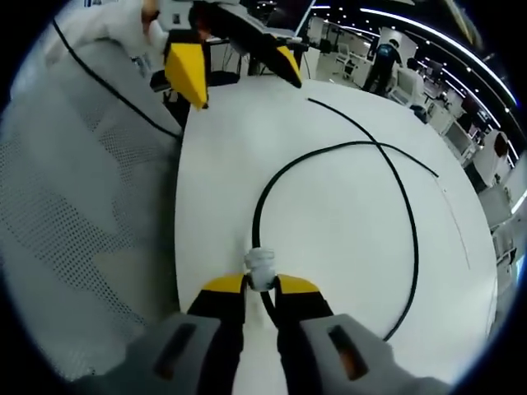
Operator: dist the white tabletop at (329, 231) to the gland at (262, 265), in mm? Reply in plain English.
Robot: The real-world distance between the white tabletop at (329, 231) and the gland at (262, 265) is approximately 110 mm.
